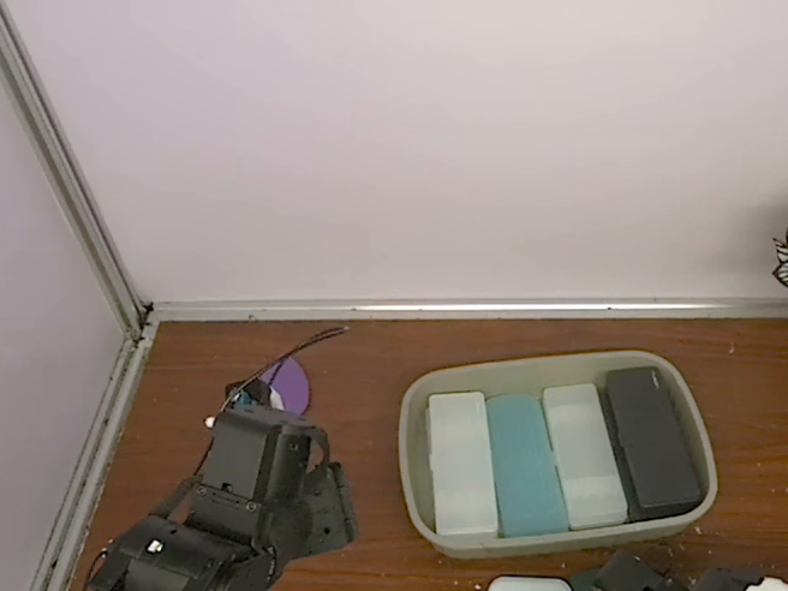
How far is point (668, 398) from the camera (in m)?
1.07
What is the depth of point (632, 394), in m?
1.08
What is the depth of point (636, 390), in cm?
108.4
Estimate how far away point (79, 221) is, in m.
1.11
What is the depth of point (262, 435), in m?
0.56
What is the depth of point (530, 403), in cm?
109.8
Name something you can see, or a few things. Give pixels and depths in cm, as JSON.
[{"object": "grey-green plastic storage box", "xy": [581, 447], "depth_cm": 105.6}, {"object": "dark grey pencil case", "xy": [658, 469], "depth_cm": 101.0}, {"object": "teal ribbed pencil case", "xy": [527, 482], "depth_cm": 103.5}]
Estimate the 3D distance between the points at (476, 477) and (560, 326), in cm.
31.7
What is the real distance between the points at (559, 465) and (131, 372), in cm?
61.5
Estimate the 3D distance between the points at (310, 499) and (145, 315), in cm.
71.4
